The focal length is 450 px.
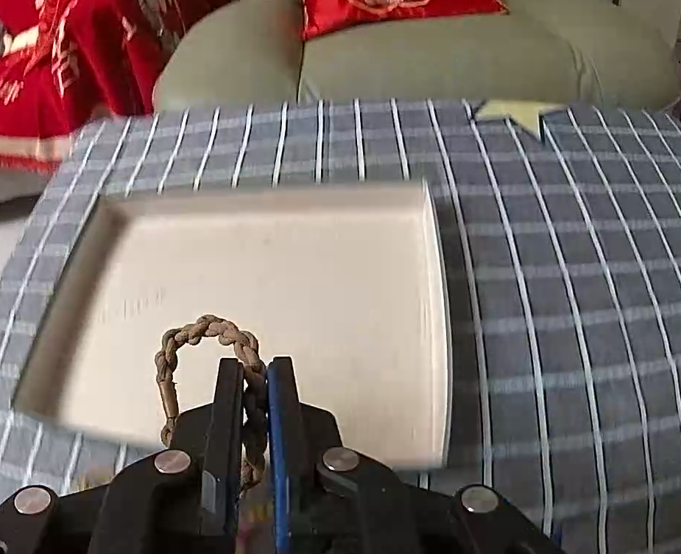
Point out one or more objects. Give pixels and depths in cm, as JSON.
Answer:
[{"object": "checked tablecloth", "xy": [593, 345], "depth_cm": 28.1}]

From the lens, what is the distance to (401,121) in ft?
1.430

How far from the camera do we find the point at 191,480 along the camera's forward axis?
0.071 m

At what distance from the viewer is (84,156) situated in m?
0.455

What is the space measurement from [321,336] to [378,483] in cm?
23.1

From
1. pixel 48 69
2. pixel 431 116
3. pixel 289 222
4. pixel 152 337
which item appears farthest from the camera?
pixel 48 69

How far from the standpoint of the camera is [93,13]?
68.2cm

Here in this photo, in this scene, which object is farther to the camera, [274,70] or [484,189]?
[274,70]

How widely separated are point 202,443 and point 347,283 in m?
0.247

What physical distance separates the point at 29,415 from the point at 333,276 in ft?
0.812

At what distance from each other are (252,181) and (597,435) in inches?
13.72

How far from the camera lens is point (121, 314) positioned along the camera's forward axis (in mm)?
323

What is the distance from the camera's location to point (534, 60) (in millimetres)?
638

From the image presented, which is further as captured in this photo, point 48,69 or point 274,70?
point 48,69

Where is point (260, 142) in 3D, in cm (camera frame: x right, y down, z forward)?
(-7.7, -13.5, 43.6)

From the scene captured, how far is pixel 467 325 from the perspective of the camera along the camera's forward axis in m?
0.301

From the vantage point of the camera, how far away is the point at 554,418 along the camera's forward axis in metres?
0.257

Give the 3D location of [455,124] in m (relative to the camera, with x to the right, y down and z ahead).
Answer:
(0.120, -0.149, 0.427)
